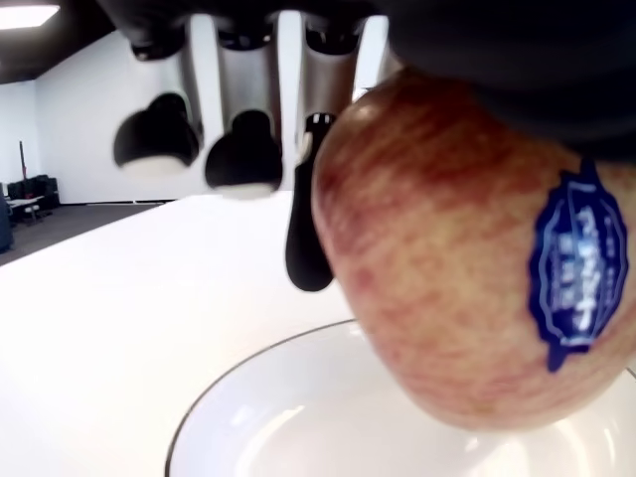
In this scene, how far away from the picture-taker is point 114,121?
371.6 centimetres

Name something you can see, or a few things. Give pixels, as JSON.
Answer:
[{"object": "blue oval sticker", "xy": [580, 269]}]
